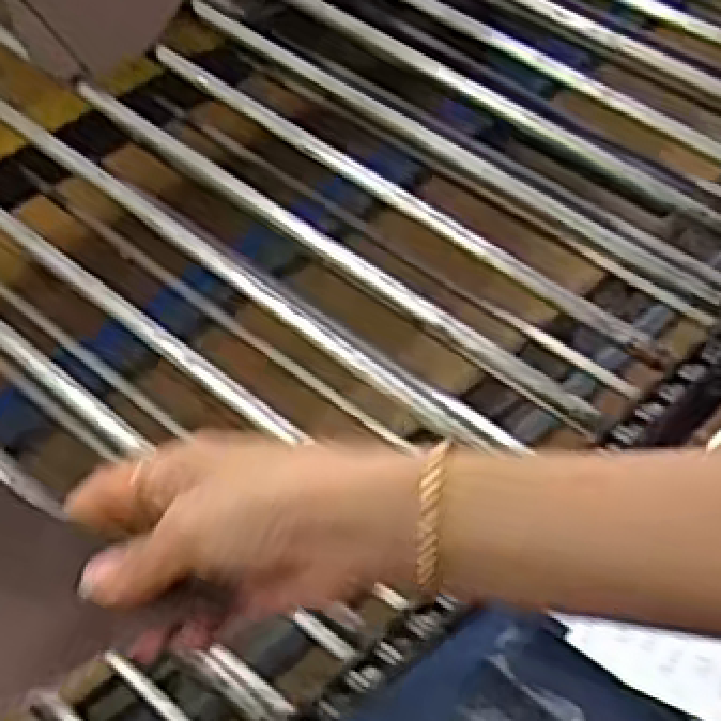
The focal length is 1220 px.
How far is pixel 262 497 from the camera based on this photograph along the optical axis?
42.3 centimetres

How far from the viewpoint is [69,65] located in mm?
866

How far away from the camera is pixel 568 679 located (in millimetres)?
492

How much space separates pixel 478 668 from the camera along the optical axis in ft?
1.641

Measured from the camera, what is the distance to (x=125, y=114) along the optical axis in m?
0.820

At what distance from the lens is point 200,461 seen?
0.463m
